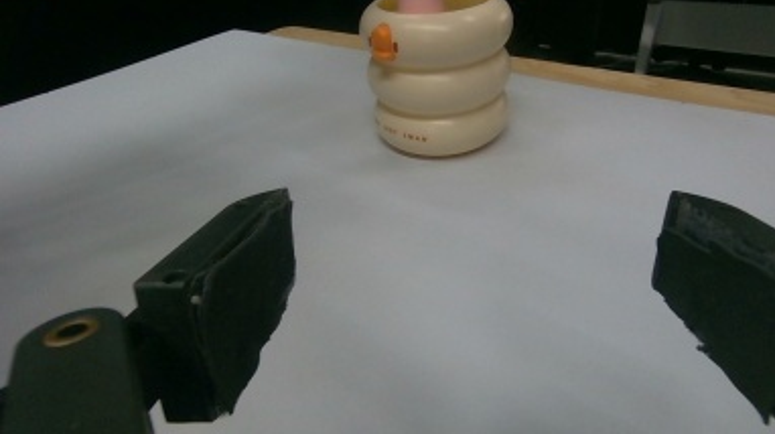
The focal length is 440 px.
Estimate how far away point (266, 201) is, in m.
0.085
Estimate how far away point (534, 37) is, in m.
1.851
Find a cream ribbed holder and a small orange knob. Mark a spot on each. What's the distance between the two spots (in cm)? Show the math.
Cream ribbed holder: pixel (441, 63), depth: about 27.3 cm
Small orange knob: pixel (384, 45), depth: about 26.9 cm
Difference in the image plane: about 3.6 cm
Depth difference = 27.3 - 26.9 = 0.4 cm
Total distance = sqrt(difference in the image plane^2 + depth difference^2) = sqrt(3.6^2 + 0.4^2) = 3.6 cm
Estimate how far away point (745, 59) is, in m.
1.597
